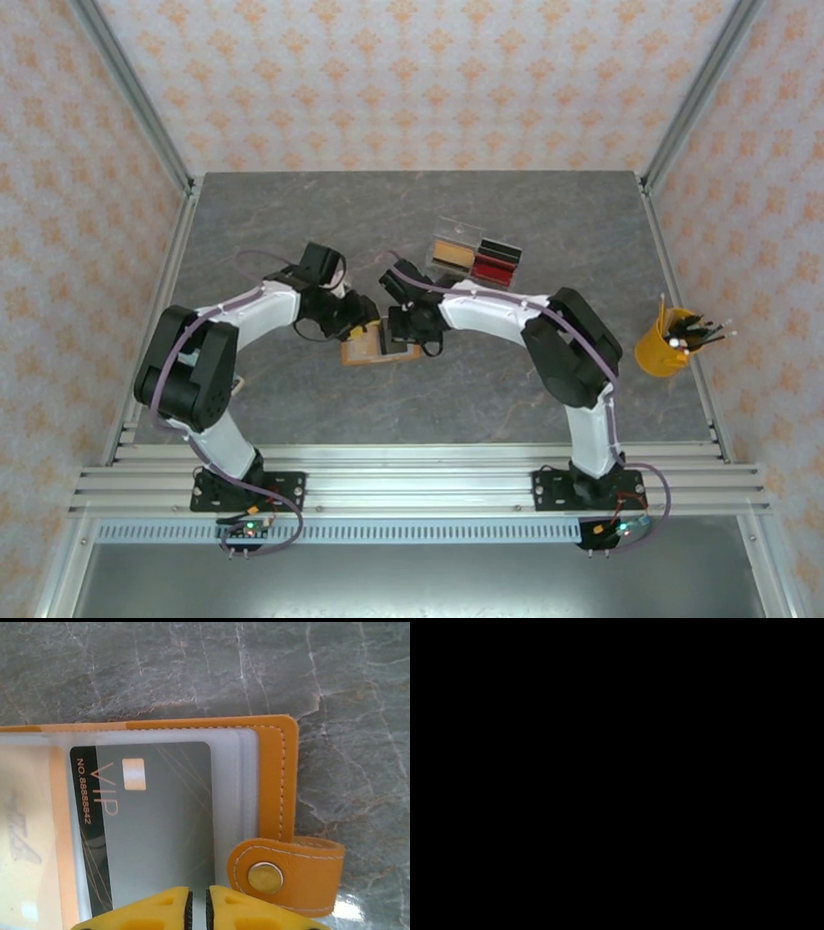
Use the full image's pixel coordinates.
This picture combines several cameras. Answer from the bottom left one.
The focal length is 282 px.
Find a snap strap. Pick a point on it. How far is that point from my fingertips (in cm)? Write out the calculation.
Where the fingertips would meet: at (199, 898), depth ~ 9.3 cm
Snap strap: at (286, 870), depth ~ 7.9 cm
Forward = object depth - fingertip depth = 7.9 - 9.3 = -1.4 cm
Right of the fingertips ~ 2.4 cm
Down from the fingertips ~ -1.3 cm
Straight-line distance = sqrt(forward**2 + right**2 + down**2) = sqrt((-1.4)**2 + 2.4**2 + (-1.3)**2) = 3.1 cm
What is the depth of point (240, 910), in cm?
7.3
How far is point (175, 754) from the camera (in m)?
0.09
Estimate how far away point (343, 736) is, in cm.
8.9
